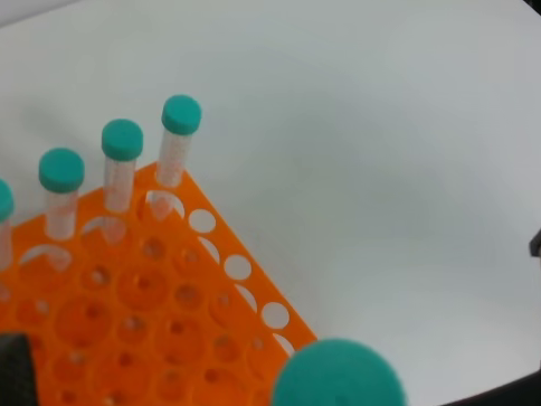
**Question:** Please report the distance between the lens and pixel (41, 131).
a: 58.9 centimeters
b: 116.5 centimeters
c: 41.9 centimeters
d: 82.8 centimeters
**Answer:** c

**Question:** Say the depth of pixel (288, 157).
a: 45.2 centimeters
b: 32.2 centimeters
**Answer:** a

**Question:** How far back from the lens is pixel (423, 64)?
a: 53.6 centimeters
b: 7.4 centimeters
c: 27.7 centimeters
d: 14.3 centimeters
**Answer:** a

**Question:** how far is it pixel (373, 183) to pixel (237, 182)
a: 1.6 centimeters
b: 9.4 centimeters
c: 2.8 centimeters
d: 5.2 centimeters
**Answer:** b

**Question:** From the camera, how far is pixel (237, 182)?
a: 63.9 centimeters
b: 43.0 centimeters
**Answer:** b

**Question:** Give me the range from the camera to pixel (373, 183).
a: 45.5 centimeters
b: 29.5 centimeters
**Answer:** a

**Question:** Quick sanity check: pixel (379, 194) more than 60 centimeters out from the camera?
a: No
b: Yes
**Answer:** a

